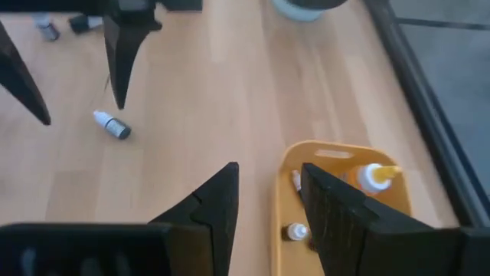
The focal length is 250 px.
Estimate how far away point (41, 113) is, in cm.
17.3
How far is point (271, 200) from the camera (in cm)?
30.1
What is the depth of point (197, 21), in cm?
41.0
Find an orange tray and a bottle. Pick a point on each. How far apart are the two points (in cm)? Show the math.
Orange tray: at (335, 157), depth ~ 29.4 cm
Bottle: at (116, 127), depth ~ 29.3 cm
Difference in the image plane ~ 26.3 cm
Depth difference = 29.4 - 29.3 = 0.1 cm
Straight-line distance = sqrt(difference in the image plane**2 + depth difference**2) = sqrt(26.3**2 + 0.1**2) = 26.3 cm
